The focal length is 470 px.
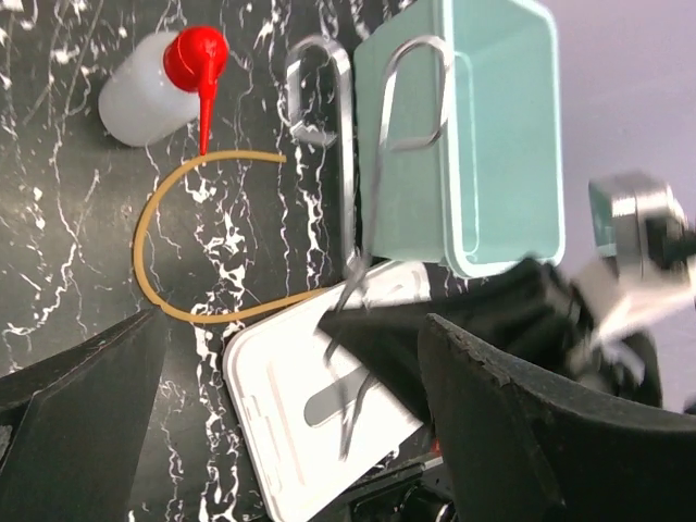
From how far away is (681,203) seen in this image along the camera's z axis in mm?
644

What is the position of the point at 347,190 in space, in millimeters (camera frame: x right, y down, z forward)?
(-2, -79, 538)

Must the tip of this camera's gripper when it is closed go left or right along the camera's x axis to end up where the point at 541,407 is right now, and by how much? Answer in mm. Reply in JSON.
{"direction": "right", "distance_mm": 50}

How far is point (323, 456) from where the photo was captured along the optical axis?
490 millimetres

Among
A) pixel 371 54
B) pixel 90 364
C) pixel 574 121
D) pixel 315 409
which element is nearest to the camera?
pixel 90 364

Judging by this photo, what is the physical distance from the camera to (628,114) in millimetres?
689

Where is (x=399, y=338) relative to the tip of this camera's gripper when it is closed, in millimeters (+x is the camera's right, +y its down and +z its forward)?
(46, 22, 105)

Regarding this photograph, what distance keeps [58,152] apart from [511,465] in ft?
1.224

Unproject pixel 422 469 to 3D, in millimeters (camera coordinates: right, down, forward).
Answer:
(94, 266, 610)

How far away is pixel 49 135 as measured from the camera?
333 mm

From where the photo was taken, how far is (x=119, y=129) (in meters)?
0.349

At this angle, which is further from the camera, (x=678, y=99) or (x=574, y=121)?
(x=574, y=121)

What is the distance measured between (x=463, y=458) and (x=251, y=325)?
0.353 metres

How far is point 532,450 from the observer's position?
0.082 meters

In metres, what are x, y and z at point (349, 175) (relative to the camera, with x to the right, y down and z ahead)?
(0.001, -0.096, 0.536)

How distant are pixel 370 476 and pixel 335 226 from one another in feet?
0.967

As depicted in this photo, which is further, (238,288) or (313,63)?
(313,63)

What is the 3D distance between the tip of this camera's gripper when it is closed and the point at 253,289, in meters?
0.316

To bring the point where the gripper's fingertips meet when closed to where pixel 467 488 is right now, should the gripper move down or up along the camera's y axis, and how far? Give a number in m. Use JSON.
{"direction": "down", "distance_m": 0.033}

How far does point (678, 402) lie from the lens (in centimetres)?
64.4

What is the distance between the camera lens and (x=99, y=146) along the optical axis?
0.358 meters

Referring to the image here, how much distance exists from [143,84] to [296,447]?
0.358m

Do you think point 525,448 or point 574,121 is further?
point 574,121

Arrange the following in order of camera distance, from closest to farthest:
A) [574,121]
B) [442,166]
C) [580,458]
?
[580,458]
[442,166]
[574,121]

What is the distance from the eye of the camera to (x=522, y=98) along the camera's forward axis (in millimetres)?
589

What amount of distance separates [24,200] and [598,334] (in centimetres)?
37.2

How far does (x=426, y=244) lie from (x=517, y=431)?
38.3cm
